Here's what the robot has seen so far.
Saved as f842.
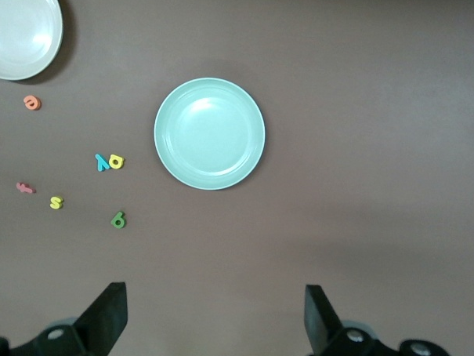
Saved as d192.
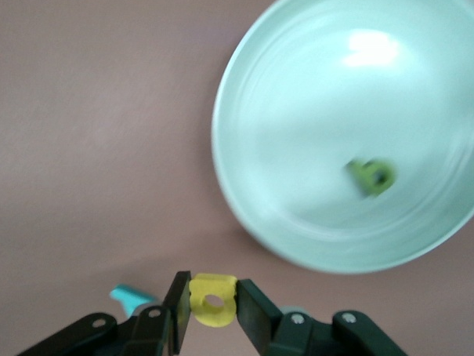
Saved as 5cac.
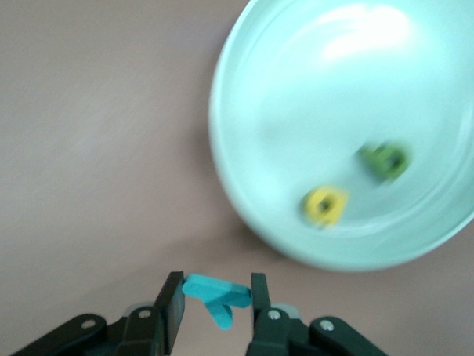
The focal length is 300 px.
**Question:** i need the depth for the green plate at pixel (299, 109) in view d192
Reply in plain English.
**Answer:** I'd say 21.6 centimeters.

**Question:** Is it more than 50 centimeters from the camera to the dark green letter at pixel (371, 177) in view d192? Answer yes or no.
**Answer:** No

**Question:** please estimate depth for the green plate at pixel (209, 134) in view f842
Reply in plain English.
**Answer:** I'd say 56.2 centimeters.

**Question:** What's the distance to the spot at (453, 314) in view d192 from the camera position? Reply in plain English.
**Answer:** Its depth is about 25.5 centimeters.

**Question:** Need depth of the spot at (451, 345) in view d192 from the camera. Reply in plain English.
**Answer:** Looks like 26.1 centimeters.

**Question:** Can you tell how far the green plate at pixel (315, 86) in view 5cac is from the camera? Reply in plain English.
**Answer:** Its depth is about 19.9 centimeters.

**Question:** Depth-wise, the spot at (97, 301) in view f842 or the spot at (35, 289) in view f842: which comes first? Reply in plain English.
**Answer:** The nearer one is the spot at (97, 301) in view f842.

